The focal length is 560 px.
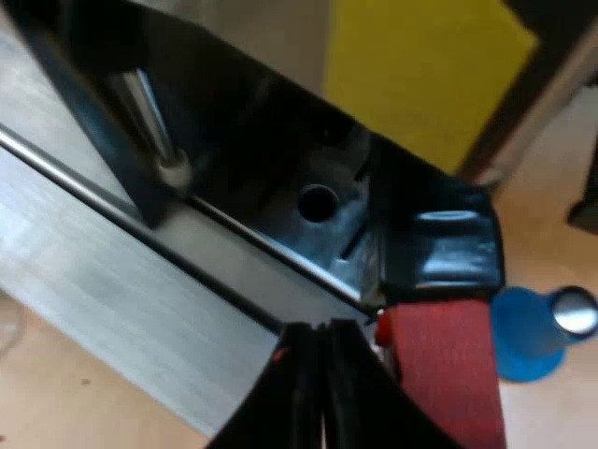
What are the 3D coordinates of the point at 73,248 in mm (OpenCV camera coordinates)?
(-105, 4, 258)

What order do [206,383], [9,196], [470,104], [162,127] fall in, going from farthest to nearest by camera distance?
[9,196] → [206,383] → [162,127] → [470,104]

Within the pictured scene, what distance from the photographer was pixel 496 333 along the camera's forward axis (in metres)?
0.294

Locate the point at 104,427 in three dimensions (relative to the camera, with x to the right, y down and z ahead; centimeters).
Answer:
(-10.0, 9.3, 28.3)

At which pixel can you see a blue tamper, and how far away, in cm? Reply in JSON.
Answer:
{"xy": [523, 338], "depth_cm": 27.4}

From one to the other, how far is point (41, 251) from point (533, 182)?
26.8cm

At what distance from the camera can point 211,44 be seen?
0.208 m

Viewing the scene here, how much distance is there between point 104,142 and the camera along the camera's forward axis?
0.643ft

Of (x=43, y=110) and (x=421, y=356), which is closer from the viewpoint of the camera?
(x=421, y=356)

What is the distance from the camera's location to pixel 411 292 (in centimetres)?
15.4

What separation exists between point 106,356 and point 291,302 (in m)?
0.082

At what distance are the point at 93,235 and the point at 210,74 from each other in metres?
0.095

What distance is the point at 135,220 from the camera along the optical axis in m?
0.262

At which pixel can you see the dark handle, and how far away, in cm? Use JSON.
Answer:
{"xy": [438, 244], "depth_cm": 15.7}

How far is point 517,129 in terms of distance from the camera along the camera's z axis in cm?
7.6

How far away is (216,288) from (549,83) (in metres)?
0.203

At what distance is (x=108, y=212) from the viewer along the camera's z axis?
0.265 m

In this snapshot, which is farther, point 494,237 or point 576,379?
point 576,379

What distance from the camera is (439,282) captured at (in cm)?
15.4

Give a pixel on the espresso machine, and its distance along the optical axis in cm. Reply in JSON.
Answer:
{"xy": [140, 281], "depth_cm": 25.4}
